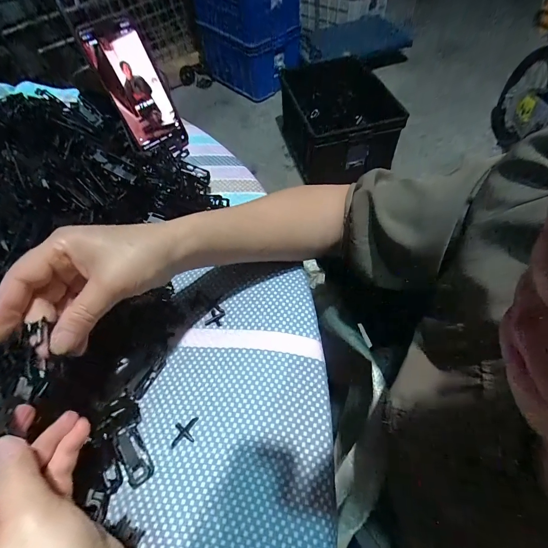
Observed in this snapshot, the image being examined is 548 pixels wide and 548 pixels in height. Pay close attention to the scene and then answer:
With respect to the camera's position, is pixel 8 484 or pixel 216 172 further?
pixel 216 172

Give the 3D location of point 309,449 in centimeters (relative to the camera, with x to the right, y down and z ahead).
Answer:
(2.8, 13.7, 24.6)

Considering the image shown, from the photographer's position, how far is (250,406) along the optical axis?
0.266 metres

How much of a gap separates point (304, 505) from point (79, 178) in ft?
1.139

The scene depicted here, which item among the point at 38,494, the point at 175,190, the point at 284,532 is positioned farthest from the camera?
the point at 175,190

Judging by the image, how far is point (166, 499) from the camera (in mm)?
233

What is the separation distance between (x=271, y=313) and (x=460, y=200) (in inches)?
7.51

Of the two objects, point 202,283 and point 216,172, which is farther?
point 216,172

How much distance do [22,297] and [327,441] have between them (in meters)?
0.236

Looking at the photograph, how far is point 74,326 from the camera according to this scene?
0.200 meters

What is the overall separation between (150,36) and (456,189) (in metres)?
2.564

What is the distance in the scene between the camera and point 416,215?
0.278m

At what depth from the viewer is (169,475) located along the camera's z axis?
0.242 meters

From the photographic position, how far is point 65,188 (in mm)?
302

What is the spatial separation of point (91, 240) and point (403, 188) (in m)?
0.268

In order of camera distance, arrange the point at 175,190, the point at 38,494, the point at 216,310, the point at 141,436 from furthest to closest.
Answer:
the point at 175,190 > the point at 216,310 > the point at 141,436 > the point at 38,494

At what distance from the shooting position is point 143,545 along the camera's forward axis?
219mm

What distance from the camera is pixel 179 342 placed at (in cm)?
30.1

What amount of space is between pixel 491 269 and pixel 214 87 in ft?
8.559

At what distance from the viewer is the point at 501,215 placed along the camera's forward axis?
0.211 metres

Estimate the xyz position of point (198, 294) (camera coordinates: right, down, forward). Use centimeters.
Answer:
(-7.9, 2.1, 32.8)

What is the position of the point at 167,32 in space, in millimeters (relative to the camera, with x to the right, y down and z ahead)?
(-654, -1489, 1936)

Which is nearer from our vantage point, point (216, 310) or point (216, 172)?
point (216, 310)
